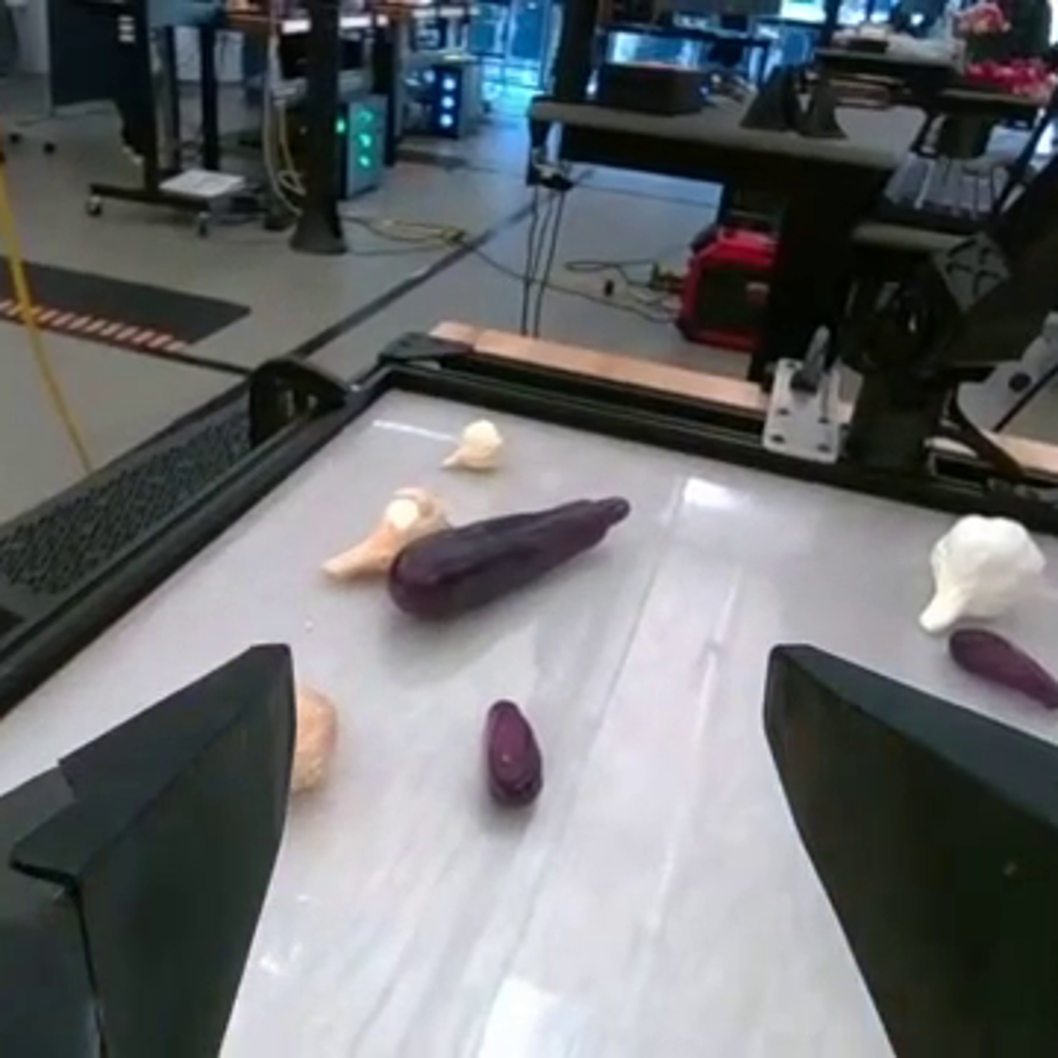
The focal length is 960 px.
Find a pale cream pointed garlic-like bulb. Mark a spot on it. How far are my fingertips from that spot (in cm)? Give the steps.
Where the fingertips would meet: at (534, 705), depth ≈ 11.0 cm
Pale cream pointed garlic-like bulb: at (988, 562), depth ≈ 50.1 cm
Ahead = object depth − fingertip depth = 50.1 − 11.0 = 39.1 cm
Right of the fingertips ≈ 27.7 cm
Down from the fingertips ≈ -0.7 cm
Straight-line distance = √(ahead² + right² + down²) = √(39.1² + 27.7² + (-0.7)²) = 47.9 cm
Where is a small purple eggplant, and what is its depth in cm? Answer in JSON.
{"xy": [983, 650], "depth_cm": 48.3}
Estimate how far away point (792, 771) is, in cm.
10.1
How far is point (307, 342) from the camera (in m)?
3.200
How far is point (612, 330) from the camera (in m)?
3.330
